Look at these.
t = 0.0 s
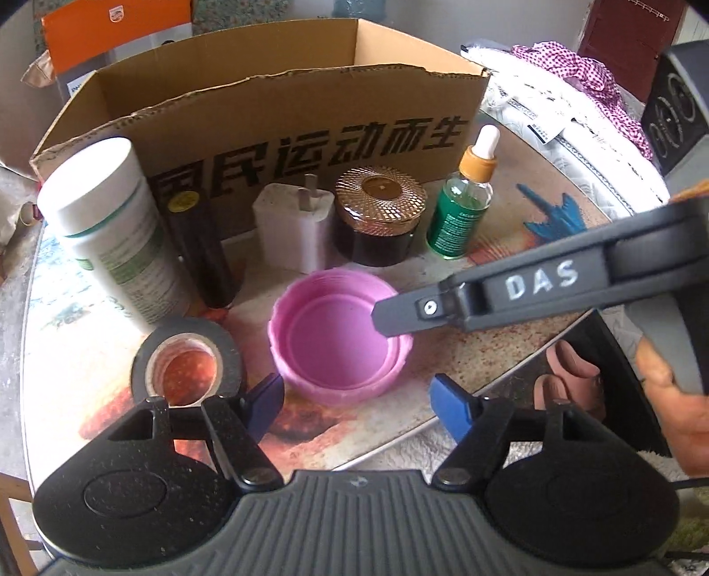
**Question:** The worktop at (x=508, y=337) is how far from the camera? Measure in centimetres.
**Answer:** 20.8

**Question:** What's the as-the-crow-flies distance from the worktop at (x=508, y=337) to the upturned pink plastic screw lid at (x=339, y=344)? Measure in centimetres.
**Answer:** 11.7

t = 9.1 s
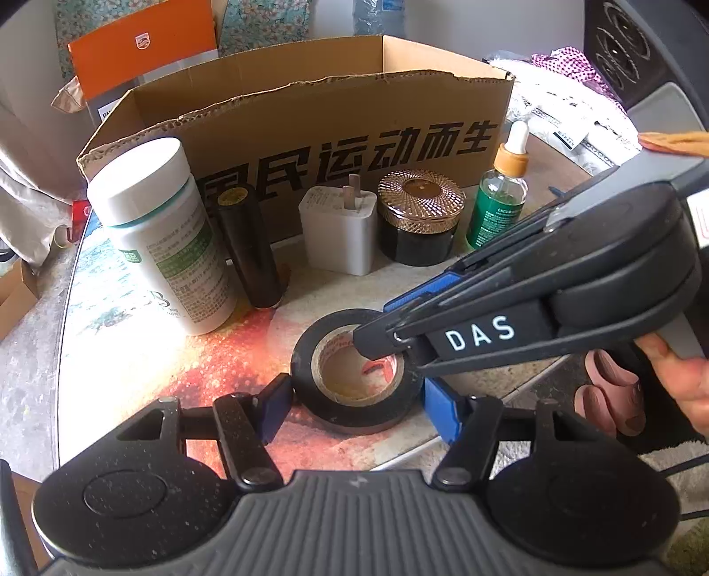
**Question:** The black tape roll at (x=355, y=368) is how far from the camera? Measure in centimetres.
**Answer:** 16.0

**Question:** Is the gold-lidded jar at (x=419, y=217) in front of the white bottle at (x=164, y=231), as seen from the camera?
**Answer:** no

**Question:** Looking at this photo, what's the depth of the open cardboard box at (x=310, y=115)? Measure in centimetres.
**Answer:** 17.1

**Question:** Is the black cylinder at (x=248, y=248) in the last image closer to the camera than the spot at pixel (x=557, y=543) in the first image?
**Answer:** no

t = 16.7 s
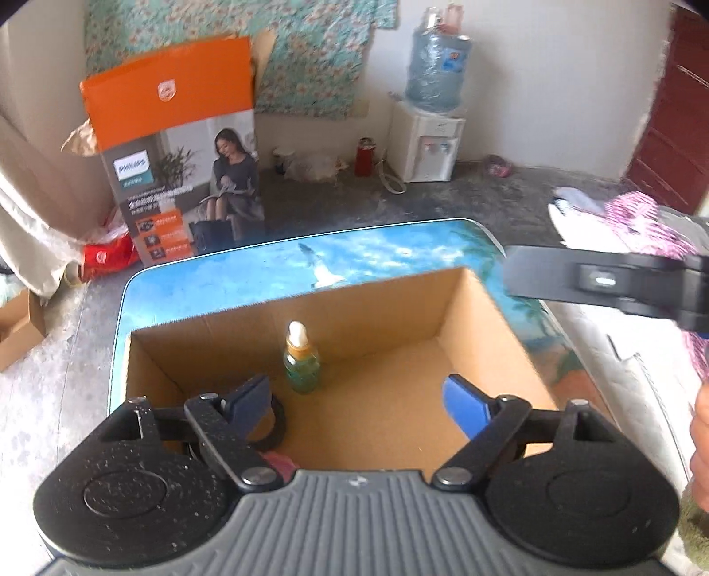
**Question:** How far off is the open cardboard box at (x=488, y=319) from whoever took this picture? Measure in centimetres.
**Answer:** 29.5

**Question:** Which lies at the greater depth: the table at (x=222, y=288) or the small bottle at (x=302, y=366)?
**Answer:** table

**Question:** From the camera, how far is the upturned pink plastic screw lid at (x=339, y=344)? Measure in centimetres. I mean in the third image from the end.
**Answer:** 17.1

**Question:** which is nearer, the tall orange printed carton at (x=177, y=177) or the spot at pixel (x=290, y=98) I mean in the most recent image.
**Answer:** tall orange printed carton at (x=177, y=177)

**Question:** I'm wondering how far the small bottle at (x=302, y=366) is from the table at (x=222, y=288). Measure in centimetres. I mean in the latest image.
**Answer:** 19.9

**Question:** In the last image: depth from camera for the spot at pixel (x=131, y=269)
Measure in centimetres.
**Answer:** 101.4

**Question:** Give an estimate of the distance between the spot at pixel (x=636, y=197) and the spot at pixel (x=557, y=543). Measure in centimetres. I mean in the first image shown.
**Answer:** 54.8

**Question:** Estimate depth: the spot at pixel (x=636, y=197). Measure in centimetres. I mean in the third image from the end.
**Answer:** 36.4

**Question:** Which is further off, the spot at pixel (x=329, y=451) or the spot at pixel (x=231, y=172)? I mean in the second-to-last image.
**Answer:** spot at pixel (x=231, y=172)

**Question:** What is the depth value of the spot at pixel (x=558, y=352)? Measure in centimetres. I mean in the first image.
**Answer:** 75.1

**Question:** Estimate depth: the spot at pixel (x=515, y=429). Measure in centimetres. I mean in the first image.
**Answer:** 8.4

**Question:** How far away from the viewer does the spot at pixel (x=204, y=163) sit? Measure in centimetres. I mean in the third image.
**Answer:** 79.7

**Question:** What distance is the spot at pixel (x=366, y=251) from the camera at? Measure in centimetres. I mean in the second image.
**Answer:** 20.3

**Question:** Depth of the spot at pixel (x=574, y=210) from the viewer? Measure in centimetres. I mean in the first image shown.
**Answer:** 31.0

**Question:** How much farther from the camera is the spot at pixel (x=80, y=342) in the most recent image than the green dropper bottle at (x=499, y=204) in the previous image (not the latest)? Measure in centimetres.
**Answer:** 61.2

